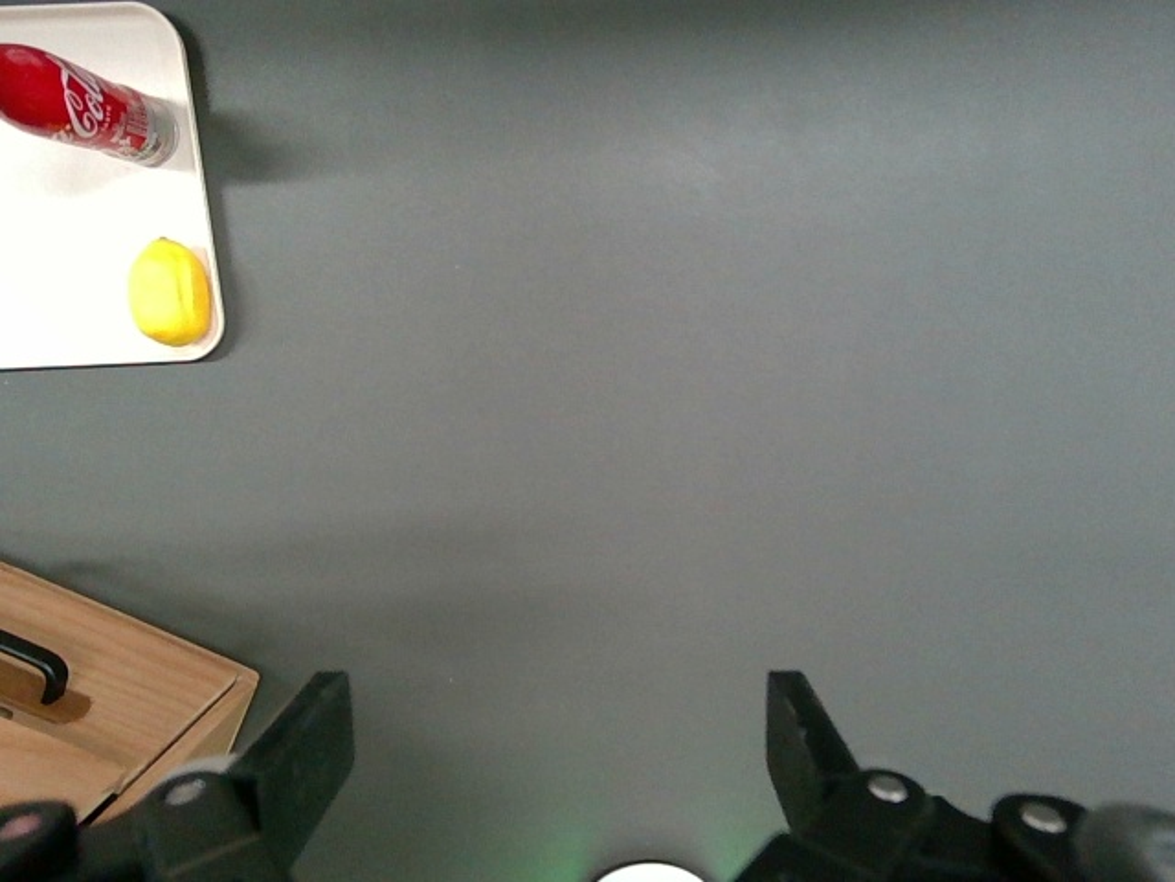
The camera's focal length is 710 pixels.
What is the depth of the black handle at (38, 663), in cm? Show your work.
Actual size ≈ 5.8 cm
Edge pixels: (13, 634), (63, 693)
Apparent size = √((63 − 13)² + (693 − 634)²) = 77 px
Distance = focal length × actual size / apparent size = 710 × 5.8 / 77 = 53.5 cm
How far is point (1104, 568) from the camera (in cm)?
62.6
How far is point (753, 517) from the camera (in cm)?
61.4
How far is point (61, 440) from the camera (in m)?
0.596
